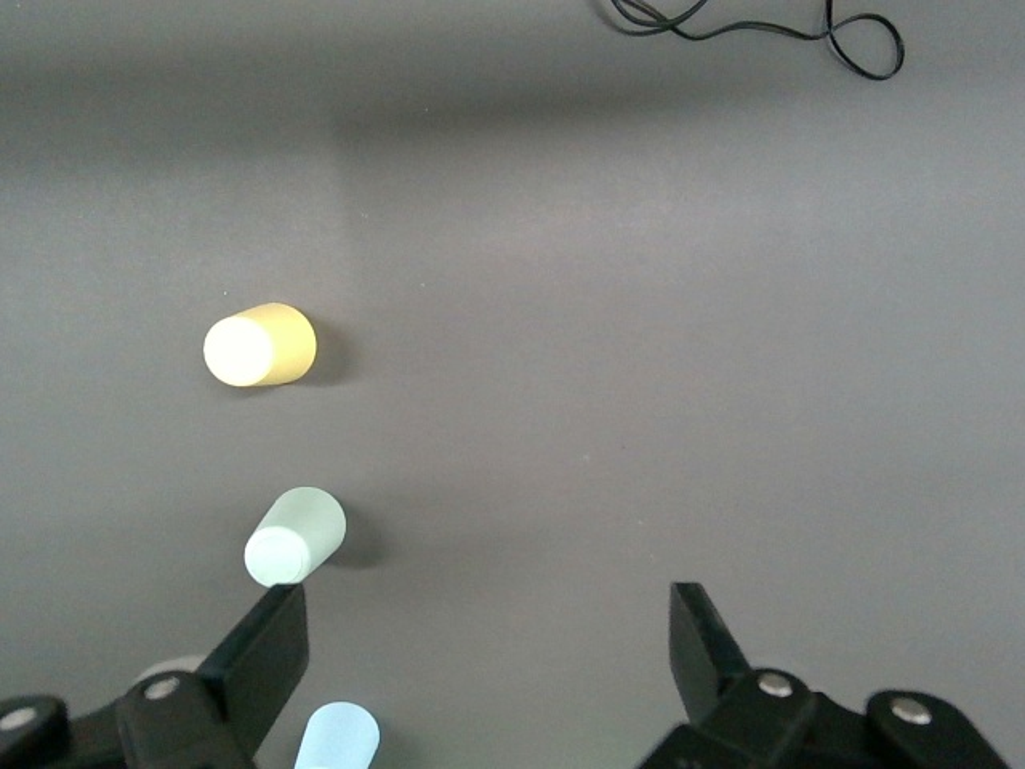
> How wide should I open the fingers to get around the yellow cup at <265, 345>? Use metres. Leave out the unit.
0.065
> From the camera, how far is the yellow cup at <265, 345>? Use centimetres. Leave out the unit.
50.0
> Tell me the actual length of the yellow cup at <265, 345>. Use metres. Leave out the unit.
0.099
